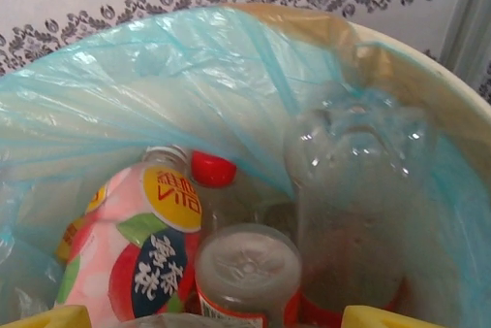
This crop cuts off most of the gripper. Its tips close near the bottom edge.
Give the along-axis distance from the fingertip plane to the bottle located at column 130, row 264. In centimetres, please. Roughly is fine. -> 8 centimetres.
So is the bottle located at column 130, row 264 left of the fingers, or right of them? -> Left.
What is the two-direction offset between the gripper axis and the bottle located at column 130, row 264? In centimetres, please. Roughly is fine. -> Left by 4 centimetres, down by 4 centimetres.
